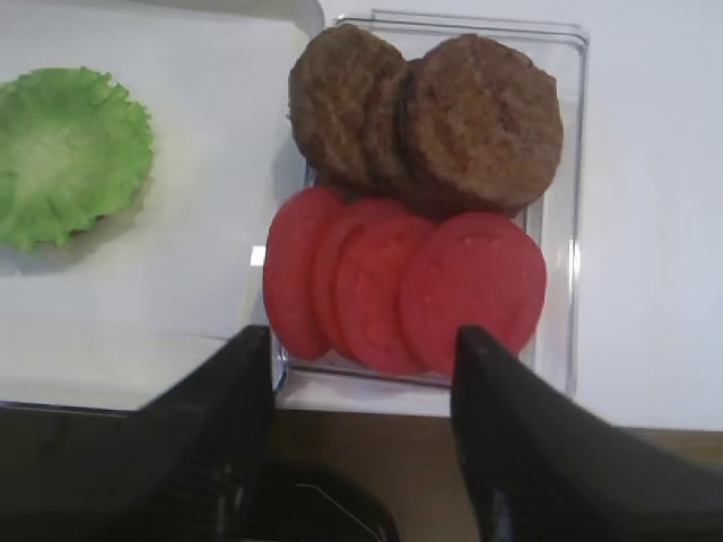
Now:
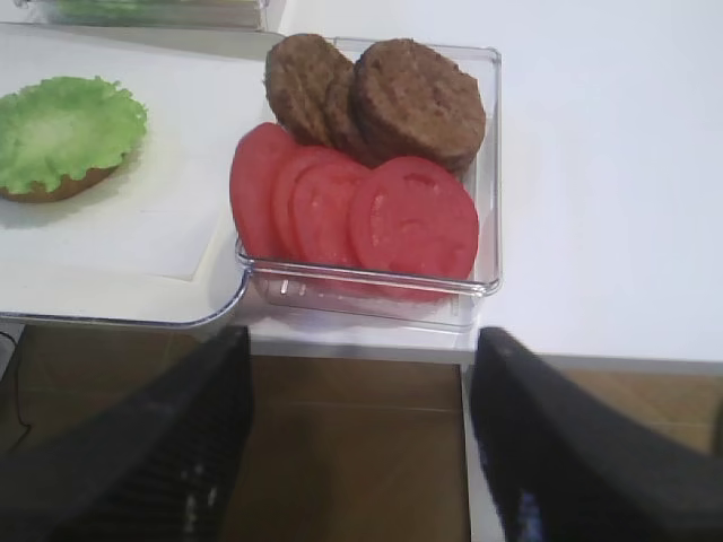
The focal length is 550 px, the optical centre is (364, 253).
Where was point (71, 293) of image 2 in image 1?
[106, 362]
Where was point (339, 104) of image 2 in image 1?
[382, 138]
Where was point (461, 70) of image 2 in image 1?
[537, 66]
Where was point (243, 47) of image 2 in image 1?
[253, 2]
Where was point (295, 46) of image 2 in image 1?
[324, 62]
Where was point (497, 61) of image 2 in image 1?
[583, 47]
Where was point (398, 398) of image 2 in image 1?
hidden
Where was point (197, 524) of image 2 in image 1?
on the gripper
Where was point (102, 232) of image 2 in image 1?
[125, 279]
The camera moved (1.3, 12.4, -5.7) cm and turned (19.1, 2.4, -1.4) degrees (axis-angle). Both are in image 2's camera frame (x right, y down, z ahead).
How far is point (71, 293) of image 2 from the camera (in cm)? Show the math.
In image 1: (106, 362)
Lens distortion: small
Without the rotation = (106, 362) rotated by (-19.1, -2.4, 1.4) degrees = (34, 572)
Disparity in y = 572 - 293 = 279 px
Pixels from centre = 572 - 253 = 319 px
Depth = (focal length * move down - pixels from centre * move ahead) / disparity = (550 * 12.4 - 319 * (-5.7)) / 279 = (6820 - (-1818.3)) / 279 = 8638.3 / 279 = 31.0 cm
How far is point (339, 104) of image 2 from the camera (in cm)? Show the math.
In image 1: (382, 138)
Lens distortion: small
Without the rotation = (382, 138) rotated by (-19.1, -2.4, 1.4) degrees = (359, 324)
Disparity in y = 324 - 104 = 220 px
Pixels from centre = 324 - 253 = 71 px
Depth = (focal length * move down - pixels from centre * move ahead) / disparity = (550 * 12.4 - 71 * (-5.7)) / 220 = (6820 - (-404.7)) / 220 = 7224.7 / 220 = 32.8 cm
